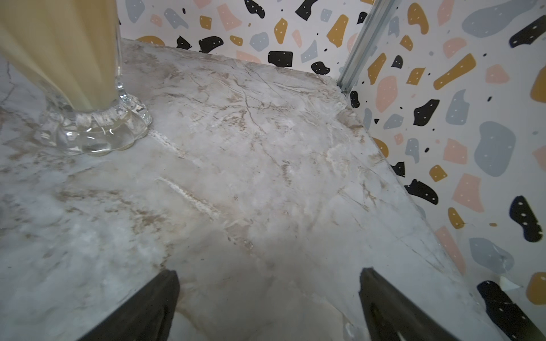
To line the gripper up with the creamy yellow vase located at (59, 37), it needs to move 13.5 centimeters to the left.
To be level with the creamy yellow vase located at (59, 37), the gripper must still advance 8.1 centimeters.
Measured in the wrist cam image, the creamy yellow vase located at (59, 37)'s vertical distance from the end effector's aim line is 10.4 centimeters up.
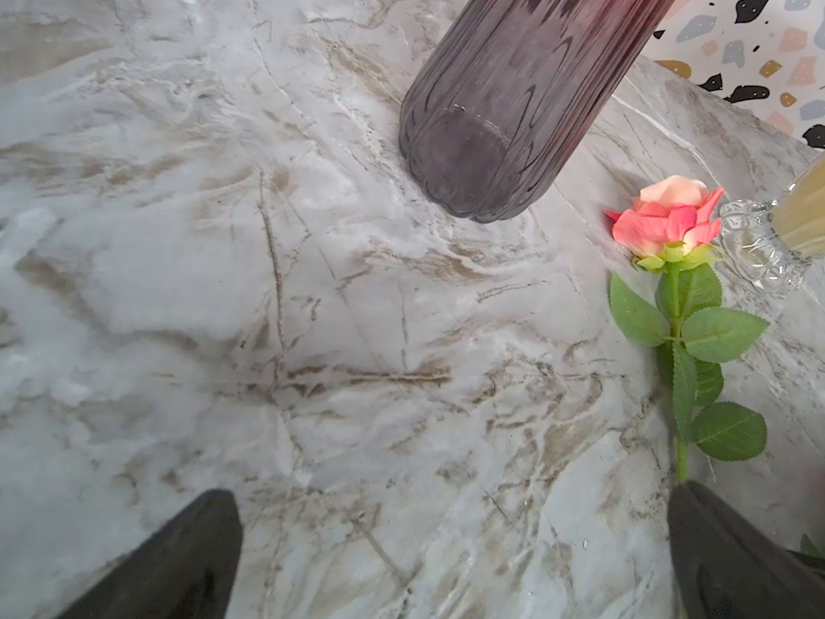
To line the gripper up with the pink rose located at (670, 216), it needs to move 14.7 centimeters to the right.
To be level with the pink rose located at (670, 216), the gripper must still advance 21.9 centimeters.
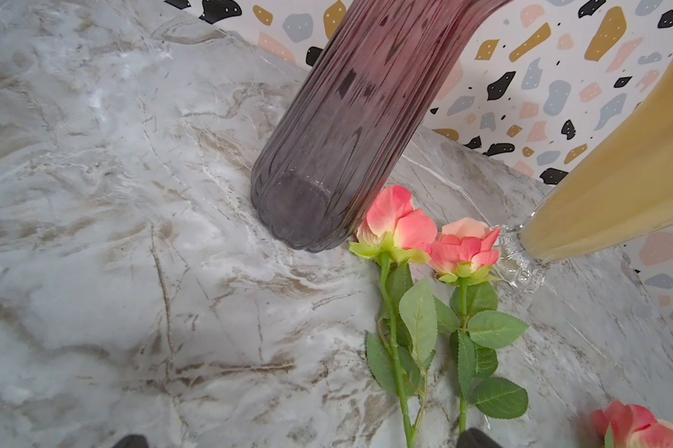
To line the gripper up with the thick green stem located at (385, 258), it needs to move 7.5 centimeters to the right.
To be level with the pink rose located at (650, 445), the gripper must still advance 12.4 centimeters.
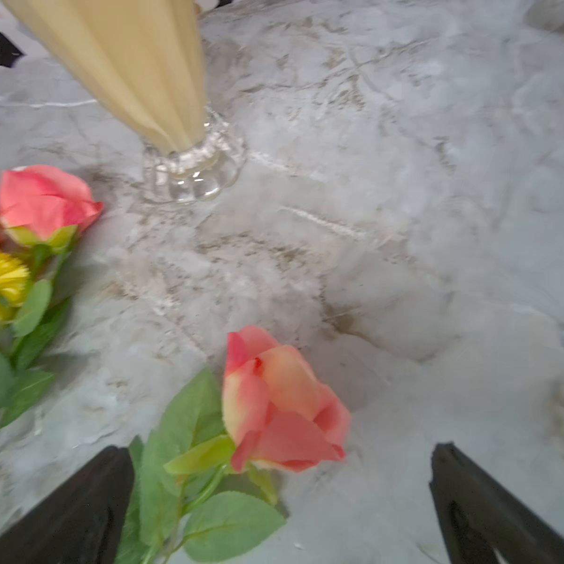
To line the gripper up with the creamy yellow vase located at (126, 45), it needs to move 8.0 centimeters to the left.
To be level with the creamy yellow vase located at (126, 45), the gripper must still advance 13.0 centimeters.
